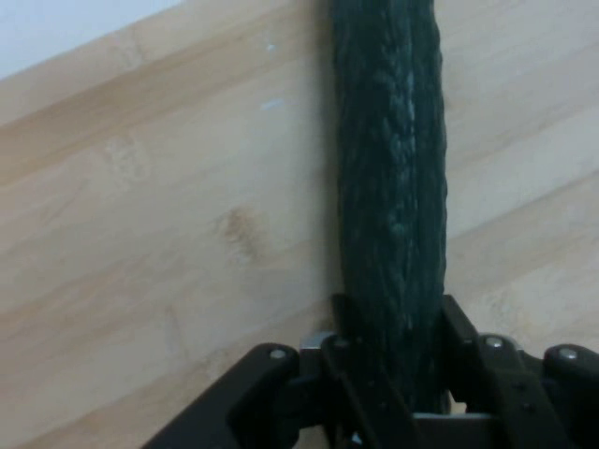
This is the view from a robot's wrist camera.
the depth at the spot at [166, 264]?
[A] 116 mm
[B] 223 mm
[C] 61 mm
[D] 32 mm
[B] 223 mm
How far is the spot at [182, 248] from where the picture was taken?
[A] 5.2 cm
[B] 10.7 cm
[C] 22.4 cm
[C] 22.4 cm
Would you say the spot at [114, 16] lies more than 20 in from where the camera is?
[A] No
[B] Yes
[A] No
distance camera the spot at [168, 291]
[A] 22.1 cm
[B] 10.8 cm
[A] 22.1 cm
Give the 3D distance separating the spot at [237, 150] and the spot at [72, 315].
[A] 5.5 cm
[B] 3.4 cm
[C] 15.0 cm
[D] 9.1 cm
[D] 9.1 cm
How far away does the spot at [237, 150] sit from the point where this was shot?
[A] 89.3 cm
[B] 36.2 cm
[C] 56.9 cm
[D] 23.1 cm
[D] 23.1 cm
